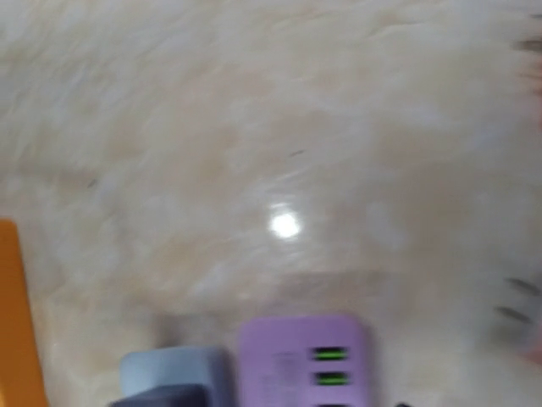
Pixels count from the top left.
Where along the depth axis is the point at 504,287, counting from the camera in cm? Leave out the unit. 17.2
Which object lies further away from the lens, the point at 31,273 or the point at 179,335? point at 31,273
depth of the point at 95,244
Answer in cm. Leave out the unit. 22.9
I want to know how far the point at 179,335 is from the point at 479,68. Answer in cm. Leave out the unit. 19.8
